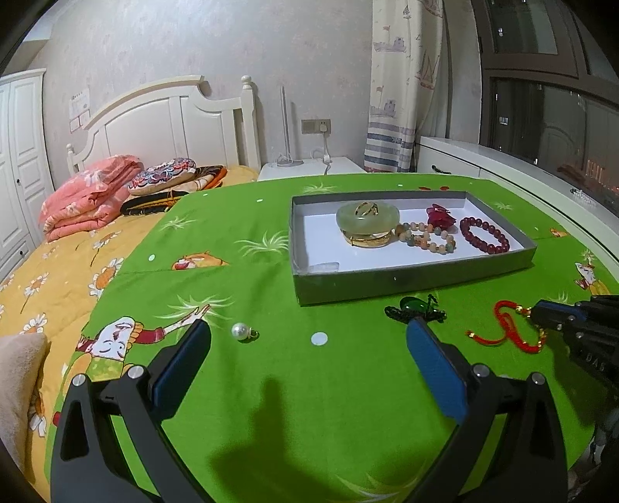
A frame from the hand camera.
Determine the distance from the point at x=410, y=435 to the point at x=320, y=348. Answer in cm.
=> 8.8 centimeters
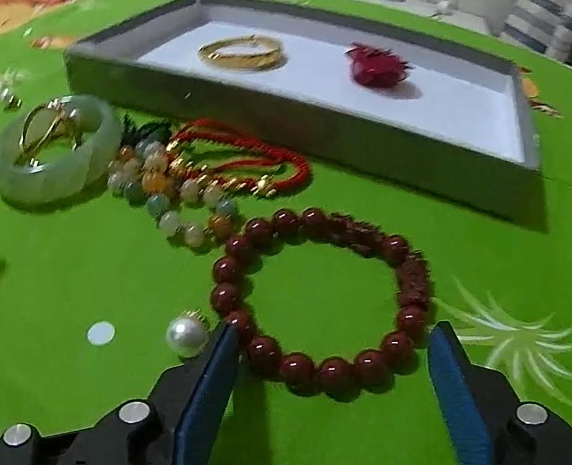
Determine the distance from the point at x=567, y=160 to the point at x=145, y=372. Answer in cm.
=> 27.7 centimeters
